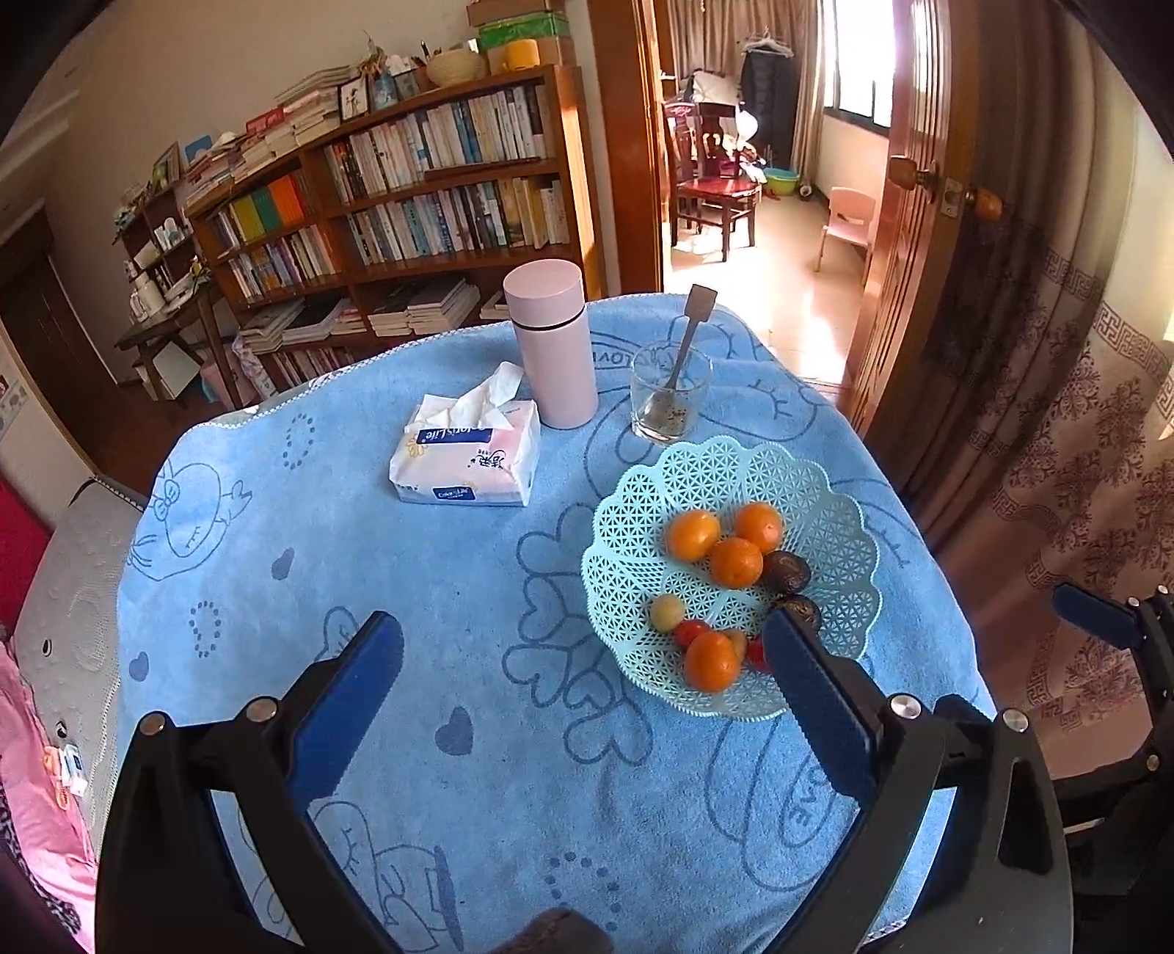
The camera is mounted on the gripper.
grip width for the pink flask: 6.0 cm.
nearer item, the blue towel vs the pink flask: The blue towel.
